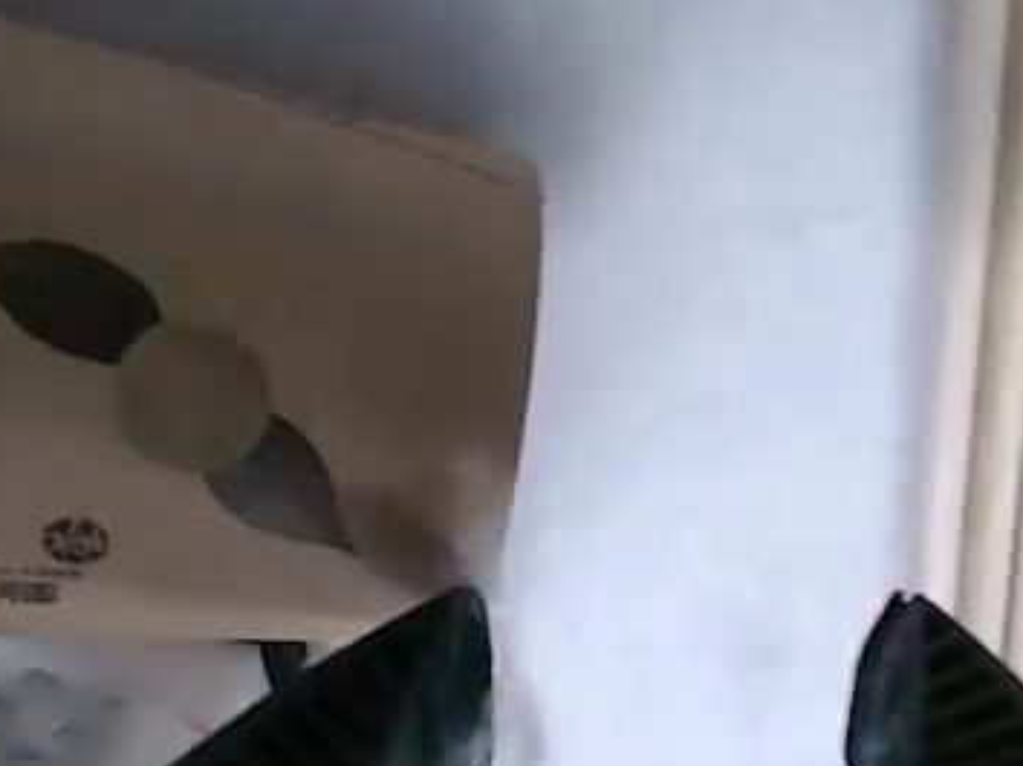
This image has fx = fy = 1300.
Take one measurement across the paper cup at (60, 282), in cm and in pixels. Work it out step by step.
Actual span ≈ 5.7 cm
Edges: (55, 633), (65, 37)
Apparent span = sqrt((65 - 55)^2 + (633 - 37)^2) = 596 px
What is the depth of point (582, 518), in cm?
17.7
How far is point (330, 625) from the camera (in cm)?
13.9
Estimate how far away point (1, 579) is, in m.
0.12
